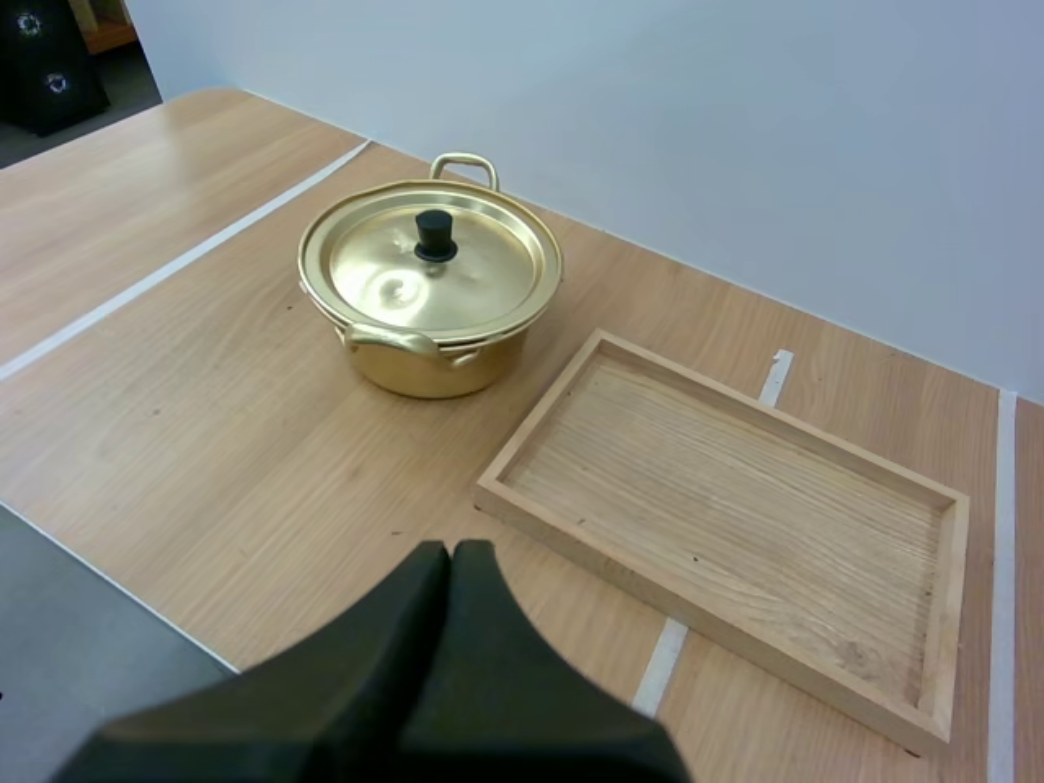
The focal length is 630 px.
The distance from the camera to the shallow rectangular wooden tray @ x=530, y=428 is thirty-nine centimetres.
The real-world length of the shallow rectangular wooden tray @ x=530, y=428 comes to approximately twenty-six centimetres.
